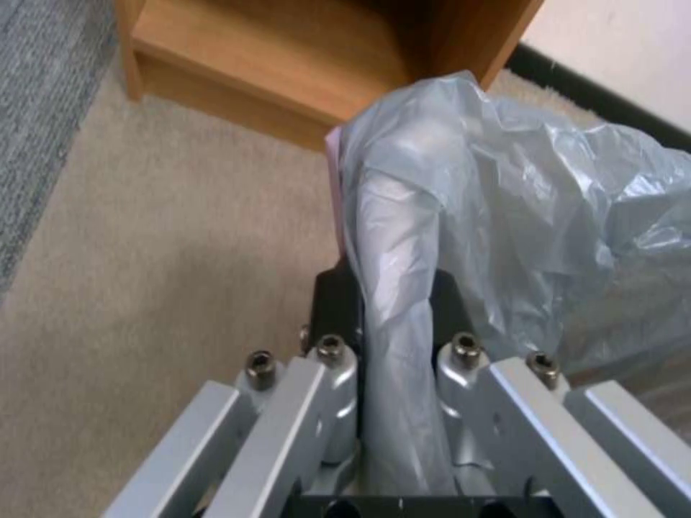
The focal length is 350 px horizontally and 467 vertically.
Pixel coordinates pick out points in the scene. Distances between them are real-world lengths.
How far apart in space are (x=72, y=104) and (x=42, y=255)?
14.4 cm

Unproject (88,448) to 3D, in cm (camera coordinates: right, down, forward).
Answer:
(-21.2, 11.7, 28.7)

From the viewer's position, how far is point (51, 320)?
0.311 meters

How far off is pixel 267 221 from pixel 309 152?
0.341ft

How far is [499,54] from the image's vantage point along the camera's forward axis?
368mm

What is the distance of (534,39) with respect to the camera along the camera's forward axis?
72.4 centimetres

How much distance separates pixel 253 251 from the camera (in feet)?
1.315

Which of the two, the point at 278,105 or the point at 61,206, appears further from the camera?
the point at 278,105

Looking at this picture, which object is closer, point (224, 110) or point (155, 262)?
point (155, 262)

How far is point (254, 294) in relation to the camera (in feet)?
1.260

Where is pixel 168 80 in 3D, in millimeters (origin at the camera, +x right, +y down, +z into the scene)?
(-207, -158, 409)

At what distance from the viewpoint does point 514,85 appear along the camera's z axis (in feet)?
2.489

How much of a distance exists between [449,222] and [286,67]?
36.7cm

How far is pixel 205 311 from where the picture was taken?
1.180ft

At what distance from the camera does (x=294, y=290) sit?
15.86 inches

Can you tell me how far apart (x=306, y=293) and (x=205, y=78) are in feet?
0.725

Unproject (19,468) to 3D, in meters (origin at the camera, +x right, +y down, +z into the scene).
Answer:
(-0.251, 0.121, 0.269)

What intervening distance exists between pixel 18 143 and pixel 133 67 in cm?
12.6

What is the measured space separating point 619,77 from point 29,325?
106.6 centimetres

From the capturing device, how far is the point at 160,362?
32.8 centimetres
